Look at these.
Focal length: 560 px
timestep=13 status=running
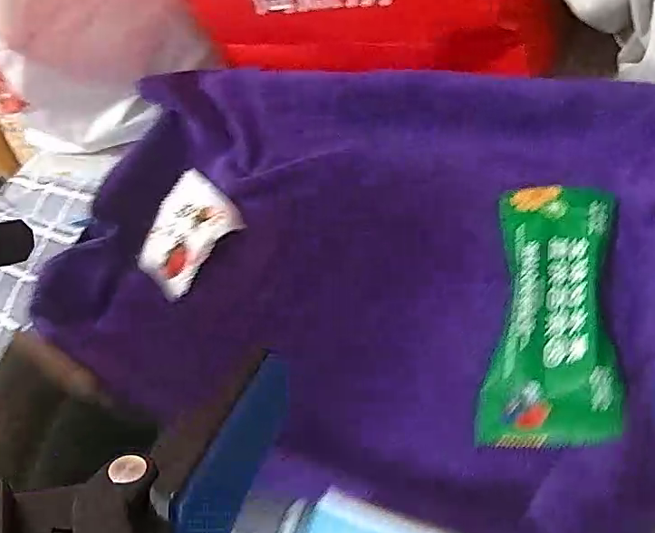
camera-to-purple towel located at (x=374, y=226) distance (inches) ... 11
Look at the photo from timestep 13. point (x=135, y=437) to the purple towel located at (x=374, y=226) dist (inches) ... 6
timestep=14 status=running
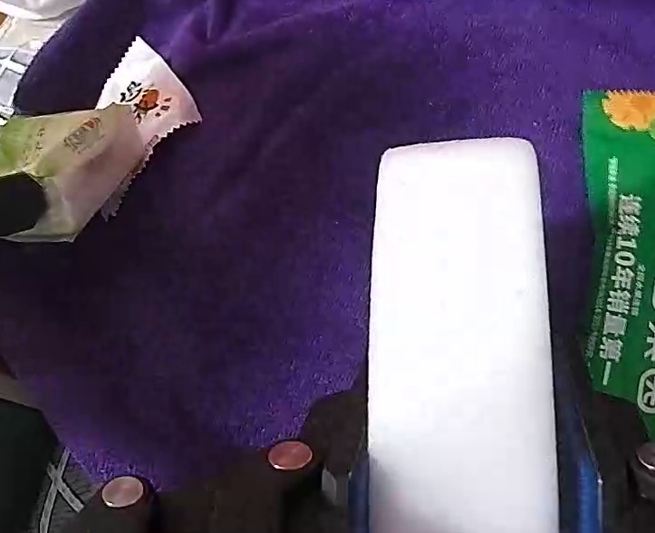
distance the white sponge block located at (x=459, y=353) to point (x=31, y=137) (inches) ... 7
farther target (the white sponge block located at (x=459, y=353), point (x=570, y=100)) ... point (x=570, y=100)
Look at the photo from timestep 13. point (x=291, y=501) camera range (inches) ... 9
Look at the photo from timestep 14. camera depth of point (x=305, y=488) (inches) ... 3
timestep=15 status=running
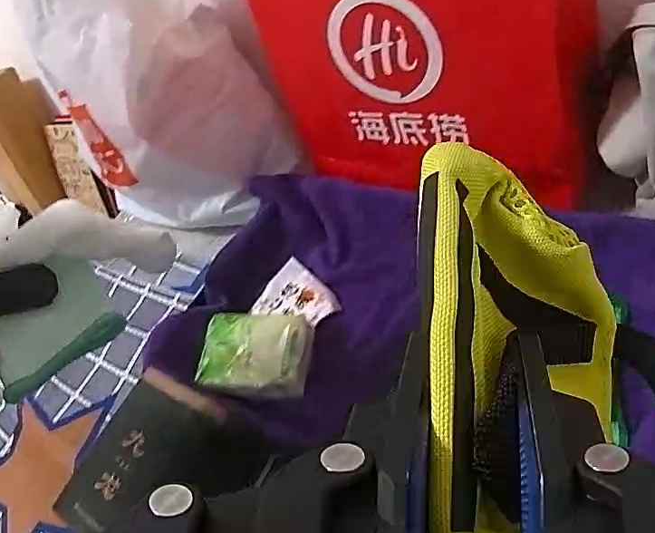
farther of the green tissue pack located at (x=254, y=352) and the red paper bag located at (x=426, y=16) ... green tissue pack
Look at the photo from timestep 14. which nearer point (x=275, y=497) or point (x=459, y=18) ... point (x=275, y=497)
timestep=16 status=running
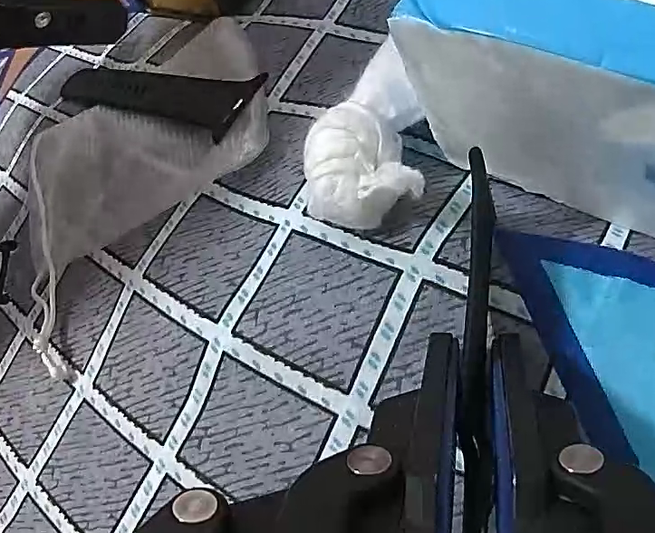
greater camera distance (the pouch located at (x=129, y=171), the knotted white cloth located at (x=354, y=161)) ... pouch
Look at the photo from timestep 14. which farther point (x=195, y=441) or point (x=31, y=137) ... point (x=31, y=137)
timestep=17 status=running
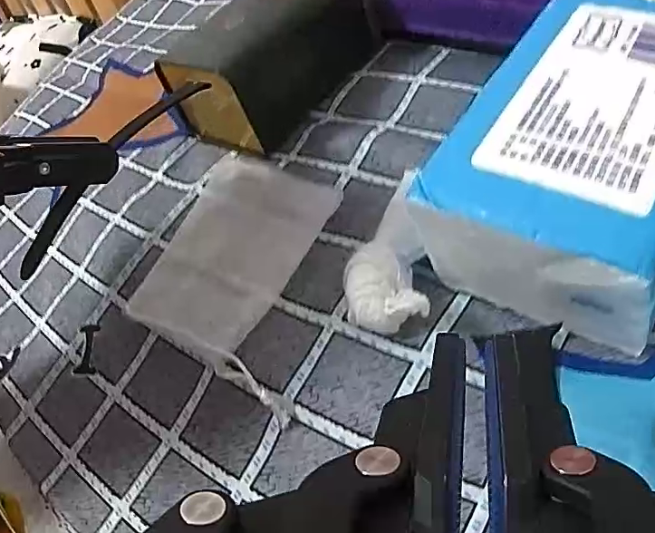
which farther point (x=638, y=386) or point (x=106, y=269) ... point (x=106, y=269)
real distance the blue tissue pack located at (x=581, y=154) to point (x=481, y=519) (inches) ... 5
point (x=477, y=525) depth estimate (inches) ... 7
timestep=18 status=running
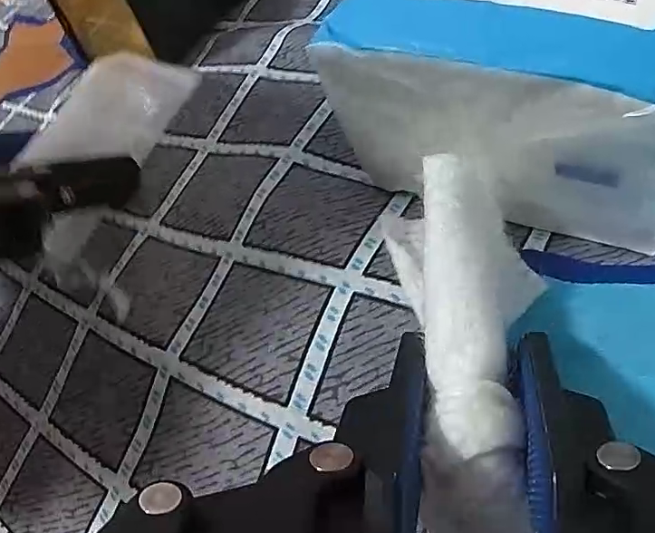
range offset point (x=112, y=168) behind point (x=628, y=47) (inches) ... 4
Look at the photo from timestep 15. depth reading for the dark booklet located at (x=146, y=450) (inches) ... 12
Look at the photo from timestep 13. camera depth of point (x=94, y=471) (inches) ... 9
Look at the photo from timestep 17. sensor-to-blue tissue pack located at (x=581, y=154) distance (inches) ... 7
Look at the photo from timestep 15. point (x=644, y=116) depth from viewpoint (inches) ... 12
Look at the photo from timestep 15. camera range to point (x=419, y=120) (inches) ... 15
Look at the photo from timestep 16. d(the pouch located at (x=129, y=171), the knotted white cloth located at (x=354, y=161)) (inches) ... 4
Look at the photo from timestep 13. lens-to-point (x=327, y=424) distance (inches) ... 9
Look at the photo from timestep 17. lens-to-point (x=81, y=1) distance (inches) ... 44
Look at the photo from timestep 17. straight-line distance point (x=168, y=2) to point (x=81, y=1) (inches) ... 31
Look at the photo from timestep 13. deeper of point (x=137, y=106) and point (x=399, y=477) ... point (x=137, y=106)
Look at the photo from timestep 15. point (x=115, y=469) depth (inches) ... 12
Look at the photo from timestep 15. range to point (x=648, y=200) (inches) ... 13
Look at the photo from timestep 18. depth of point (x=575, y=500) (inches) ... 3
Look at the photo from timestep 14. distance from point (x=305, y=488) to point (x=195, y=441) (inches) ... 4
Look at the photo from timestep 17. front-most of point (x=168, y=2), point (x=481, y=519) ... point (x=481, y=519)
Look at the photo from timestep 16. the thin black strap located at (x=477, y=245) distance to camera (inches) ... 5
